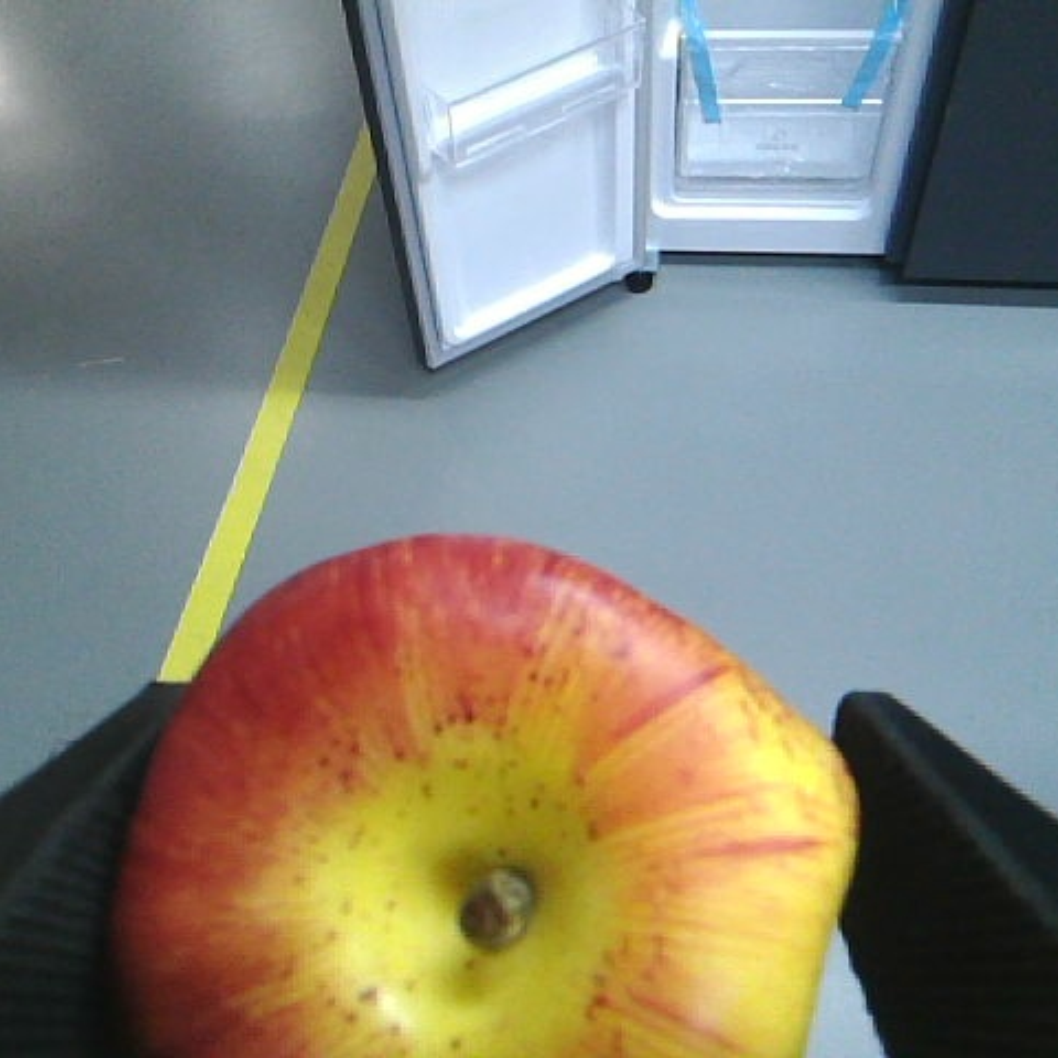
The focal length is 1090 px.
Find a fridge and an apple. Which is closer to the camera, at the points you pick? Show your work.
Fridge: pixel (567, 142), depth ~ 141.7 cm
Apple: pixel (474, 810), depth ~ 9.8 cm
Depths: 9.8 < 141.7
Closer to the camera: apple
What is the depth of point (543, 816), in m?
0.10
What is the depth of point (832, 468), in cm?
145.6
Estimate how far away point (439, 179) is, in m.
1.33
